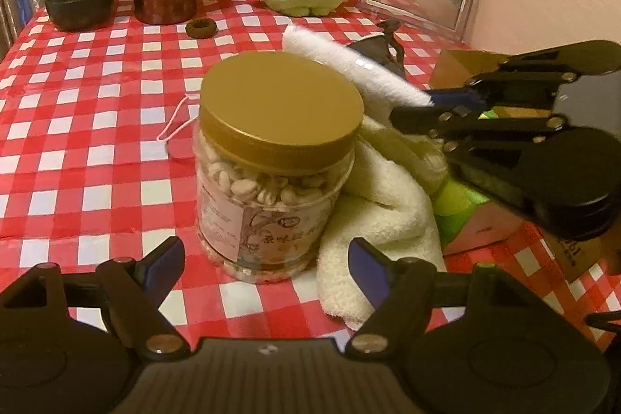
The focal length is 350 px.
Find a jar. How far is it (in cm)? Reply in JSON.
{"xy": [280, 120], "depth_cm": 17.1}
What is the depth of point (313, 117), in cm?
17.5
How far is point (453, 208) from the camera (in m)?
0.24
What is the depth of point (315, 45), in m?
0.22
